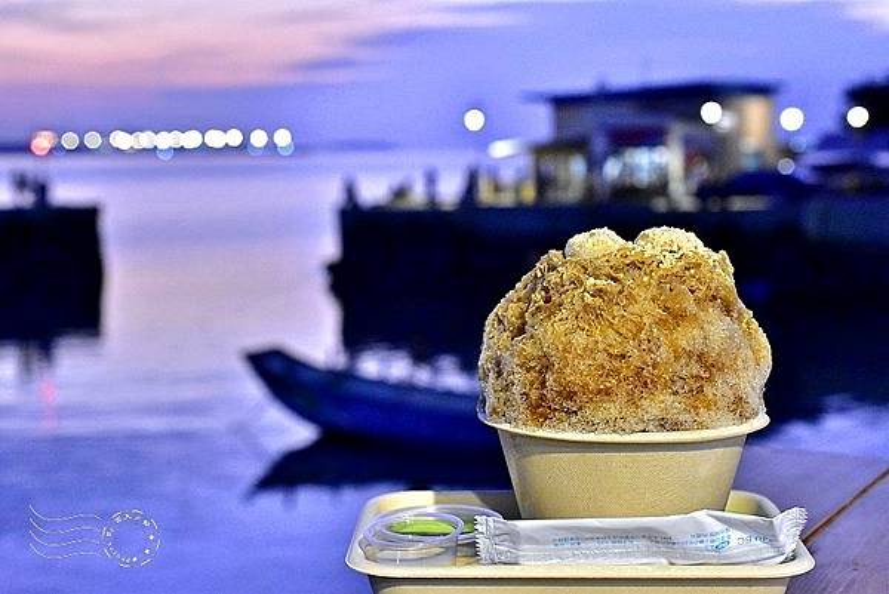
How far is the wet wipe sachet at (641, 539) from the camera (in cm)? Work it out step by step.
Endpoints: (475, 543), (801, 535)
Real size: about 22.3 cm
Size in pixels = sqrt((801 - 475)^2 + (543 - 535)^2) = 326 px
Focal length: about 1280 px
Distance = focal length * real size / size in pixels = 1280 * 22.3 / 326 = 87.6 cm
